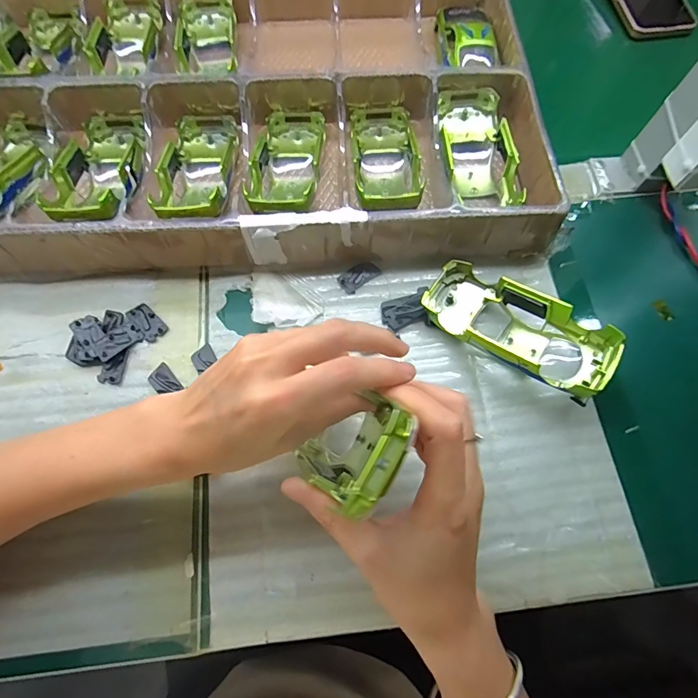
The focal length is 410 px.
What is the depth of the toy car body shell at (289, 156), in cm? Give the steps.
Endpoints: (282, 110), (282, 211)
Physical size ~ 8.5 cm
Apparent size = 211 - 110 = 101 px
Distance = focal length * physical size / apparent size = 410 * 8.5 / 101 = 34.5 cm
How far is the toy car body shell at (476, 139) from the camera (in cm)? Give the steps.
Endpoints: (478, 88), (501, 206)
Physical size ~ 10.2 cm
Apparent size = sqrt((501 - 478)**2 + (206 - 88)**2) = 120 px
Distance = focal length * physical size / apparent size = 410 * 10.2 / 120 = 34.9 cm
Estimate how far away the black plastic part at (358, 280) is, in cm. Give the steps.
Endpoints: (341, 288), (374, 264)
Physical size ~ 3.3 cm
Apparent size = sqrt((374 - 341)**2 + (288 - 264)**2) = 41 px
Distance = focal length * physical size / apparent size = 410 * 3.3 / 41 = 33.0 cm
